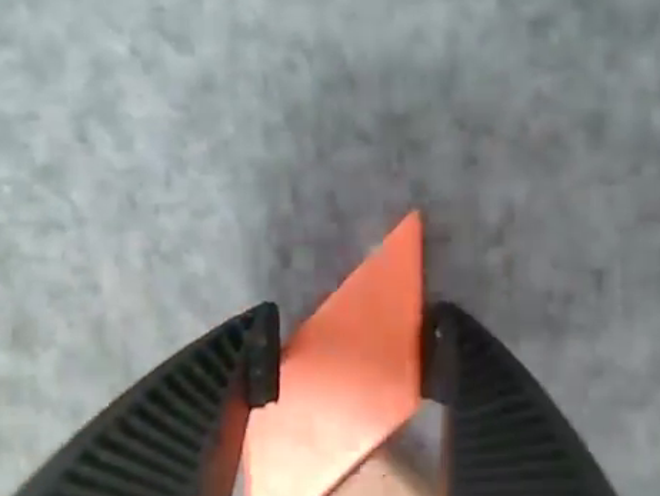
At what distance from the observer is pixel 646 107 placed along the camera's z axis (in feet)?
0.355

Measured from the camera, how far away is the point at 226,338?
0.111 meters

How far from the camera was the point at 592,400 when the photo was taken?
121 mm

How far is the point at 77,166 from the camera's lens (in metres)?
0.127

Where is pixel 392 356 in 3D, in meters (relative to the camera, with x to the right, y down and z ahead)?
(0.011, 0.019, 0.115)

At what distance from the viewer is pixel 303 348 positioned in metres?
0.119

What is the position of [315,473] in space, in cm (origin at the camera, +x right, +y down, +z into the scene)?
(-0.3, 4.1, 12.2)

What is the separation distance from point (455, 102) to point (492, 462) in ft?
0.194

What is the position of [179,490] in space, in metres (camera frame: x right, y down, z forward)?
(-0.019, 0.031, 0.084)

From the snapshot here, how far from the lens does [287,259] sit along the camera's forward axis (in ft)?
0.407

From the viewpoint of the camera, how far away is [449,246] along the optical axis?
11.9cm

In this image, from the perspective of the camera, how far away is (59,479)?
0.083 m

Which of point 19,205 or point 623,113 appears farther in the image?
point 19,205

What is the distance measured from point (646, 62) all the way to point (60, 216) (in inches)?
4.36

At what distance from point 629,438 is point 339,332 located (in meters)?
0.056

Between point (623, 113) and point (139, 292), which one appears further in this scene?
point (139, 292)

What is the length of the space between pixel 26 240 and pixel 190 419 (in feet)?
0.202

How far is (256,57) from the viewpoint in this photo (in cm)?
11.7

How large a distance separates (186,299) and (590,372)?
0.077 metres

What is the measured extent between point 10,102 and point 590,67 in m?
0.108
